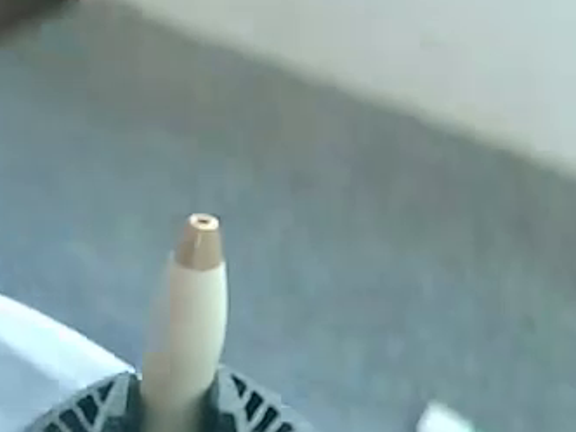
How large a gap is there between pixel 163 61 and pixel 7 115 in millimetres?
144

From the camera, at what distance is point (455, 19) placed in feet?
1.80

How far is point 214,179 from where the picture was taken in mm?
556

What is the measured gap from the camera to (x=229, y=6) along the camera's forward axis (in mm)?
683

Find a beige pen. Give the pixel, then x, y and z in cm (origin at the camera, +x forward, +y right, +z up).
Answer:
(179, 328), at (11.7, -1.6, -1.7)

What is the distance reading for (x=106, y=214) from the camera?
0.53 m

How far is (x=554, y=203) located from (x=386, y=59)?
0.558 feet

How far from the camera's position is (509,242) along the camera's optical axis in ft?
1.61

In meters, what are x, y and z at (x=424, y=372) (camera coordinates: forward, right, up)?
(0.420, 0.072, -0.083)

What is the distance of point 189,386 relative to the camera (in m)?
0.12

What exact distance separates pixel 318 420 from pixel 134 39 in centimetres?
45.3

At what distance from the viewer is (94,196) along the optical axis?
55.0cm

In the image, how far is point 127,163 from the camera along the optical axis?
1.896 feet

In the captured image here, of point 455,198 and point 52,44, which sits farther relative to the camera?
point 52,44

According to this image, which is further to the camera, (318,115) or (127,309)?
(318,115)

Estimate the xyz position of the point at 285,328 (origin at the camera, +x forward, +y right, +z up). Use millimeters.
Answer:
(447, -1, -65)

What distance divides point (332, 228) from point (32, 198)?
219mm

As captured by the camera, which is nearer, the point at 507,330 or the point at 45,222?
the point at 507,330
